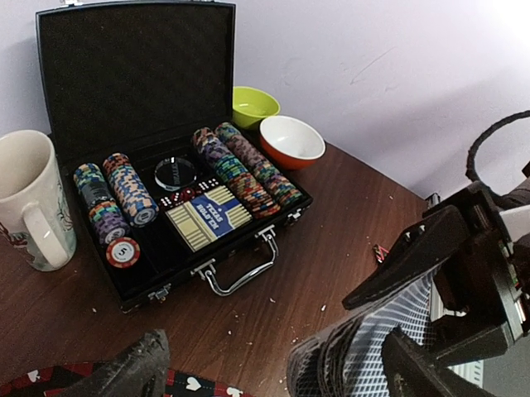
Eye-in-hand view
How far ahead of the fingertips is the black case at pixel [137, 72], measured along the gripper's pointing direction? The black case at pixel [137, 72]: 11.9 in.
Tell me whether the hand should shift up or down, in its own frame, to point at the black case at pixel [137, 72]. The gripper should go up.
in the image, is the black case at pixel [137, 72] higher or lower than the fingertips The black case at pixel [137, 72] is higher in the image.
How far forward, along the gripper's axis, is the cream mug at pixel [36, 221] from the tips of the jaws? 3.0 in ahead.
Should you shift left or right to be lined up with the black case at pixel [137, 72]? That's left.
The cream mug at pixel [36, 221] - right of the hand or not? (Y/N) N.
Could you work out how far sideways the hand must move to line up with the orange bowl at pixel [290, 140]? Close to 0.9 in right.
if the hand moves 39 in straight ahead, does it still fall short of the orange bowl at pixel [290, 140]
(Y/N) N.
